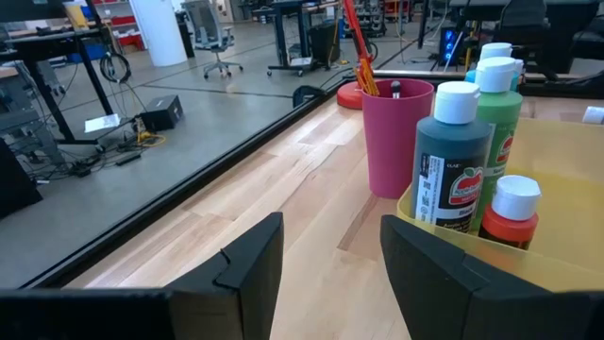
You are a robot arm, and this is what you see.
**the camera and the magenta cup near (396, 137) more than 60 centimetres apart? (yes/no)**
no

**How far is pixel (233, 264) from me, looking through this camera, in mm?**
68 millimetres

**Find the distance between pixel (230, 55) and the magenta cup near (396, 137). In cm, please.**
480.2 centimetres

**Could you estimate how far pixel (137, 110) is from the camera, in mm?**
3019 millimetres

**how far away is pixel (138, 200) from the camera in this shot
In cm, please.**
180.6 centimetres

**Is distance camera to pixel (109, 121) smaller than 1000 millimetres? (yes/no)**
no

